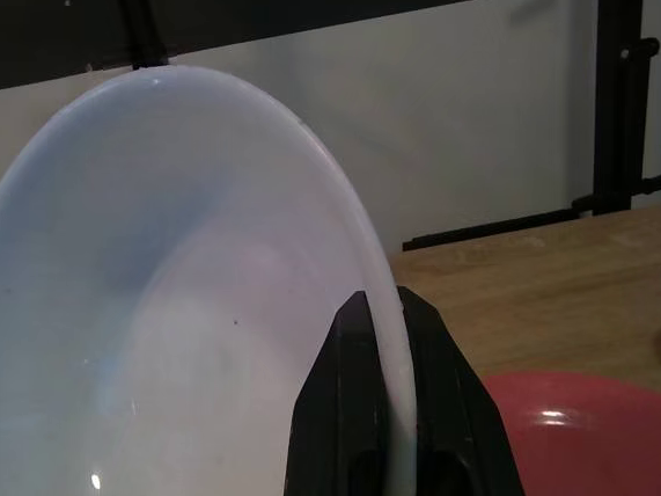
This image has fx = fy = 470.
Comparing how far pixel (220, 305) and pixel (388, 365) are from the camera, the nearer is pixel (388, 365).
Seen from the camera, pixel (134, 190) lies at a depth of fourteen centimetres.
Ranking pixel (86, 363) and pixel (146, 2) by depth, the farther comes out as pixel (146, 2).
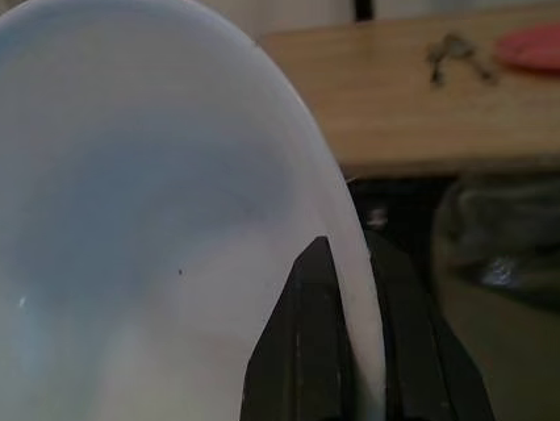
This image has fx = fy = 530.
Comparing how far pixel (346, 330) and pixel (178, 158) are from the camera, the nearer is pixel (346, 330).
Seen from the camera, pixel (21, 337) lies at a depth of fifteen centimetres.
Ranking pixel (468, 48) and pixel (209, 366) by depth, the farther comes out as pixel (468, 48).
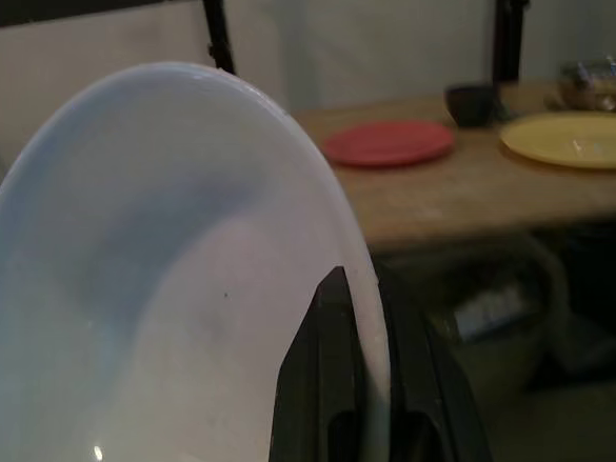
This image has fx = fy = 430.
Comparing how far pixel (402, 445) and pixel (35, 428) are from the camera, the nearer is pixel (402, 445).
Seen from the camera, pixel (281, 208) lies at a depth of eleven centimetres.
